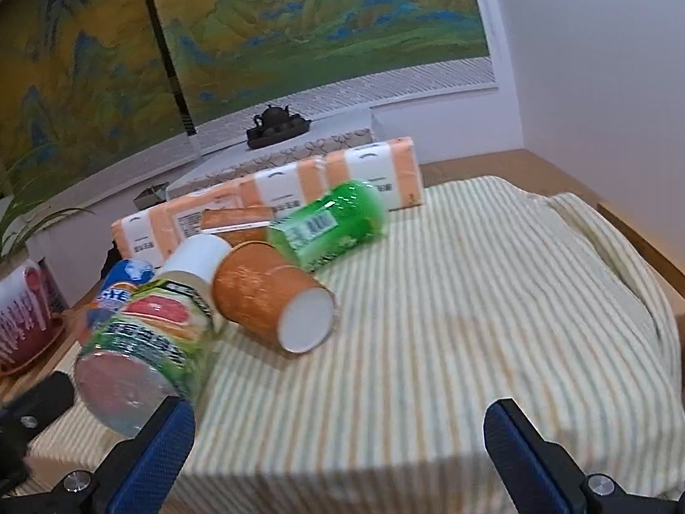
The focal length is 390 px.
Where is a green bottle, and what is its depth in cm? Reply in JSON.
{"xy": [348, 218], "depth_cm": 38.8}
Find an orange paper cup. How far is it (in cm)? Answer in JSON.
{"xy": [260, 292], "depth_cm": 27.3}
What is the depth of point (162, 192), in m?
1.778
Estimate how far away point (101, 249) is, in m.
2.113
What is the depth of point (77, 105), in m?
1.637
